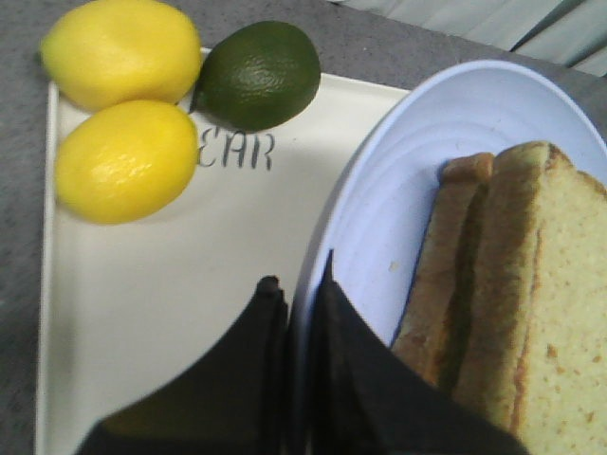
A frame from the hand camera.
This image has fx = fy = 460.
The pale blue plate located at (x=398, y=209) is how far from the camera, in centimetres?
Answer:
Roughly 19.1 centimetres from the viewpoint.
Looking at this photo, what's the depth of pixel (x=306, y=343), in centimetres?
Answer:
That's 10.7 centimetres.
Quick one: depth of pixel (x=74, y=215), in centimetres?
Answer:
Its depth is about 25.4 centimetres.
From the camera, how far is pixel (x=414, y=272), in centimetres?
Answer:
Somewhere near 19.3 centimetres.
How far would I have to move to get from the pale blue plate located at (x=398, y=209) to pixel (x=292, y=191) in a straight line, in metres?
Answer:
About 0.154 metres.
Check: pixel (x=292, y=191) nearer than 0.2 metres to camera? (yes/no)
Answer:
no
